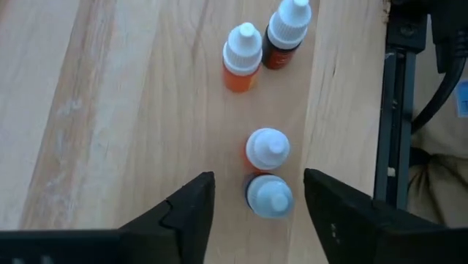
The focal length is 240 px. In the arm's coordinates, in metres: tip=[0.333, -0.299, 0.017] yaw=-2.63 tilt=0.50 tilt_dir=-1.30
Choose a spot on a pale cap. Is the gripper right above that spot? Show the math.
Pale cap: at (270, 197)
Where the gripper would land: (258, 175)
Offset right in the image ≈ -0.002 m
Offset up in the image ≈ -0.007 m
Image right, in the arm's axes = (cos(yaw), sin(yaw)) = (cos(-2.63), sin(-2.63)) = (-0.872, -0.490)
Image up, in the arm's axes = (-sin(yaw), cos(yaw)) = (0.490, -0.872)
Move = offset right × image right + offset up × image up = -0.002 × (-0.872, -0.490) + (-0.007) × (0.490, -0.872) = (-0.002, 0.007) m
New position = tip + move = (0.333, -0.299) + (-0.002, 0.007) = (0.331, -0.292) m
Length of the move = √((-0.002)² + 0.007²) = 0.007 m
Lined up (within 0.02 m)? 0.007 < 0.02, so yes
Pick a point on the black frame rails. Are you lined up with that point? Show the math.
Black frame rails: at (395, 110)
Where the gripper would land: (258, 175)
Offset right in the image ≈ 0.088 m
Offset up in the image ≈ 0.037 m
Image right, in the arm's axes = (cos(yaw), sin(yaw)) = (cos(-2.63), sin(-2.63)) = (-0.872, -0.490)
Image up, in the arm's axes = (-sin(yaw), cos(yaw)) = (0.490, -0.872)
Move = offset right × image right + offset up × image up = 0.088 × (-0.872, -0.490) + 0.037 × (0.490, -0.872) = (-0.059, -0.075) m
New position = tip + move = (0.333, -0.299) + (-0.059, -0.075) = (0.274, -0.374) m
Length of the move = √((-0.059)² + (-0.075)²) = 0.095 m
Lined up (within 0.02 m)? 0.095 ≥ 0.02, so no
